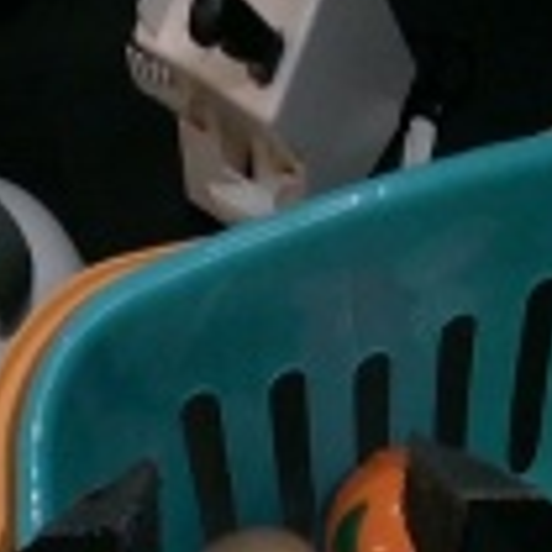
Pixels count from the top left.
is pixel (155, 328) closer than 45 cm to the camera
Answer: Yes
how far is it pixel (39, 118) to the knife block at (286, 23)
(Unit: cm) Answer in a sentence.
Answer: That's roughly 19.8 cm.
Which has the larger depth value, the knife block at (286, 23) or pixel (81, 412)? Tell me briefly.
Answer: The knife block at (286, 23).
